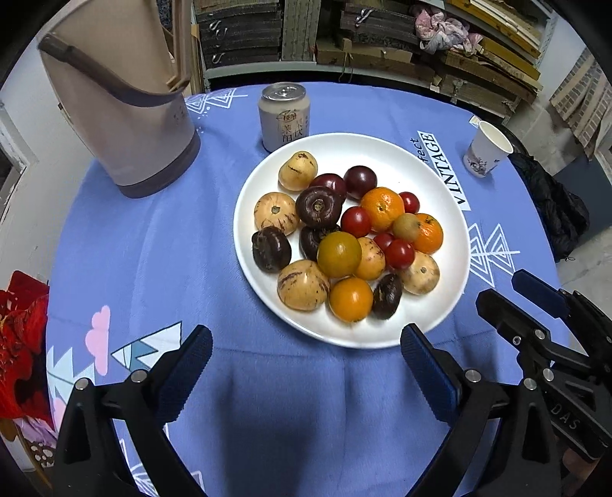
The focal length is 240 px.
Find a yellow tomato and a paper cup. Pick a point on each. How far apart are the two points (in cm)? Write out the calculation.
Yellow tomato: pixel (351, 299), depth ≈ 18.5 cm
Paper cup: pixel (485, 148), depth ≈ 25.6 cm
Offset in the image plane ≈ 31.8 cm
Depth offset = 25.6 - 18.5 = 7.1 cm
Distance = √(offset in the image plane² + depth offset²) = √(31.8² + 7.1²) = 32.6 cm
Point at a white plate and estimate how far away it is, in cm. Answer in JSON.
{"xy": [382, 153], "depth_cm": 27.5}
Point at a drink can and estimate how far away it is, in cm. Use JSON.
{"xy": [283, 114], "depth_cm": 23.3}
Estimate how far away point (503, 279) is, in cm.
24.0
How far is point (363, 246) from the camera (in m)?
0.20
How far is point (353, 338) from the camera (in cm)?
18.6
